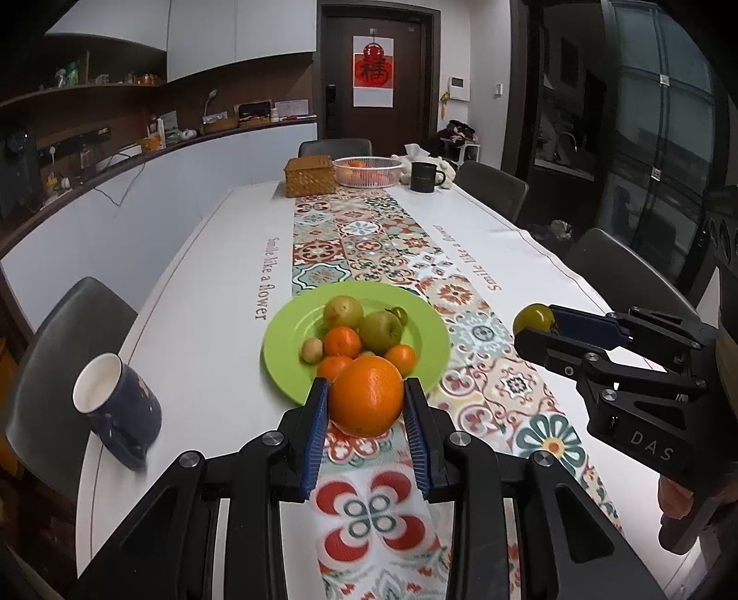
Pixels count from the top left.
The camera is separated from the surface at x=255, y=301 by 41.8 cm.
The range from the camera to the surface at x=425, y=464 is 7.5 cm.
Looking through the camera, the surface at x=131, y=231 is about 88.0 cm away.
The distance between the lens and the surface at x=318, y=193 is 83.8 cm.
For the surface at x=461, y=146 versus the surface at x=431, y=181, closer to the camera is the surface at x=431, y=181.
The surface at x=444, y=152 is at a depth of 196.7 cm.
